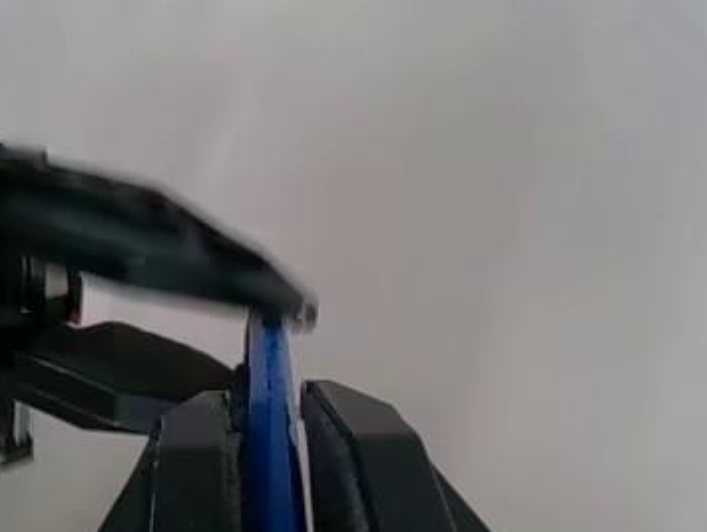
camera depth of the spot at pixel <367, 467> (centimetres)	7.1
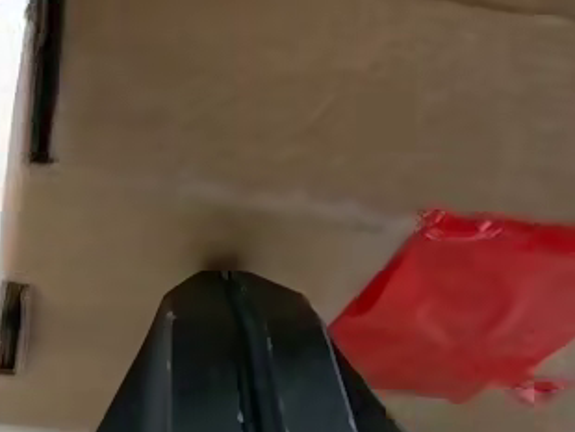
camera depth of the red tape seen at <501, 301> (centimetres)	10.8
